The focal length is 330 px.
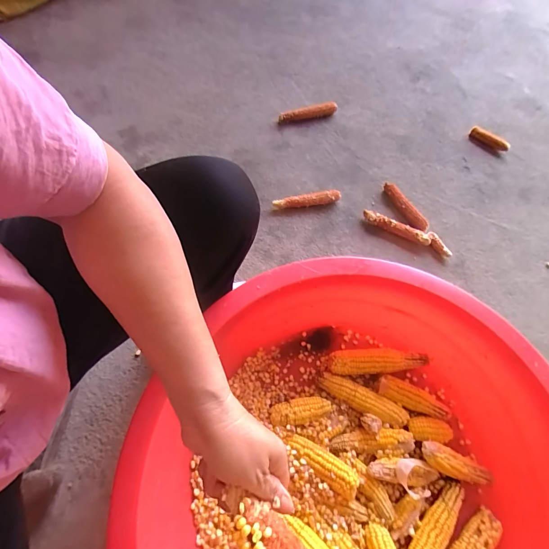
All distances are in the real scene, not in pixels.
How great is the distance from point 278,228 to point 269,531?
64.7 cm

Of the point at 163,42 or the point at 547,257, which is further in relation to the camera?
the point at 163,42

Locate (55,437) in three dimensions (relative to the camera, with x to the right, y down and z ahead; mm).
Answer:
(-375, 278, 558)

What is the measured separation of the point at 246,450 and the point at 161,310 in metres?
0.129

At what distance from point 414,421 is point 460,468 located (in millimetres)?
100

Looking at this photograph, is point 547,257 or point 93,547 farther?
point 547,257

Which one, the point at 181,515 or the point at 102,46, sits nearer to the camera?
the point at 181,515

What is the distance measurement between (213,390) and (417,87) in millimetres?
1214

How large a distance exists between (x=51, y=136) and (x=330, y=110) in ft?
3.103

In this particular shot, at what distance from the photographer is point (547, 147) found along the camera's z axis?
1020 millimetres

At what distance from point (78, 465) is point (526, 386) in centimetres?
78.4

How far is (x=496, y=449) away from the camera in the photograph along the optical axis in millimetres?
598

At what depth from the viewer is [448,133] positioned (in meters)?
1.019

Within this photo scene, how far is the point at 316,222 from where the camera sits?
33.12 inches

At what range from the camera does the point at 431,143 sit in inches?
39.59

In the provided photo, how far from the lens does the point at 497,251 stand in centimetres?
85.2

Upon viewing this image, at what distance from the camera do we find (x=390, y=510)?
1.828 feet

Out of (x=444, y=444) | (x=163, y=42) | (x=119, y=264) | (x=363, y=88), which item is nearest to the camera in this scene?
(x=119, y=264)

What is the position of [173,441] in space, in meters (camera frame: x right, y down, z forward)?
(-0.159, 0.263, 0.514)

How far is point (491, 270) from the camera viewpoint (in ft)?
2.708

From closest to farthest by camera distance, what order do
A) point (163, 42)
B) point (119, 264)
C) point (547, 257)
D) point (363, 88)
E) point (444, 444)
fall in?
1. point (119, 264)
2. point (444, 444)
3. point (547, 257)
4. point (163, 42)
5. point (363, 88)

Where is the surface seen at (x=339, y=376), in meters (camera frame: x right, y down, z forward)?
(0.129, 0.202, 0.643)

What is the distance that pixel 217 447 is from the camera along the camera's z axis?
0.843 ft
